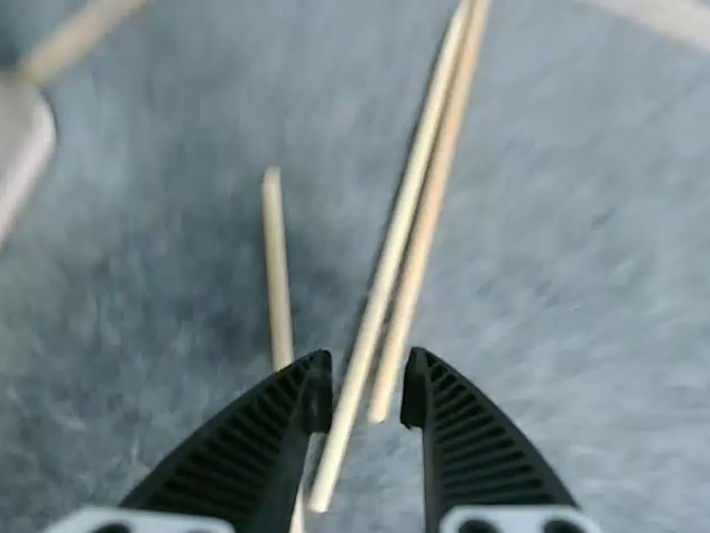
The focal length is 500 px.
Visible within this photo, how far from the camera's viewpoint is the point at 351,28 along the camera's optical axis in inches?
7.77

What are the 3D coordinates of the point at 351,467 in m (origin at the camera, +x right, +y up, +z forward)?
(-0.001, -0.063, 0.159)

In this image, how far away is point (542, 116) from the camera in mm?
190

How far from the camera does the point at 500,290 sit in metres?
0.173

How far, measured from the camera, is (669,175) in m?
0.185

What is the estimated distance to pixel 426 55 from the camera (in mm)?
195

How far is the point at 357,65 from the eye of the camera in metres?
0.194

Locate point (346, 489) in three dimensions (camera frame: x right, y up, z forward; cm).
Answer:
(-0.3, -6.9, 15.8)

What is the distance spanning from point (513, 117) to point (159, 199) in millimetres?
132

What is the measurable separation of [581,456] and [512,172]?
0.099 m

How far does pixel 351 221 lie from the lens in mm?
178

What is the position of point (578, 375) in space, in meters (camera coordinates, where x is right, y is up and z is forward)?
(0.074, -0.036, 0.167)

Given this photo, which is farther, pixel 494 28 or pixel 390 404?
pixel 494 28

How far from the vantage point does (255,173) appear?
182 millimetres

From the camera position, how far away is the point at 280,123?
0.187 metres

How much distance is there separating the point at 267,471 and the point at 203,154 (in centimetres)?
12.8

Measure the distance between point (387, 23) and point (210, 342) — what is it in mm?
138

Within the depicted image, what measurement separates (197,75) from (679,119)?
0.183 metres

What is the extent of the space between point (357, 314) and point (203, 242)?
0.058 metres
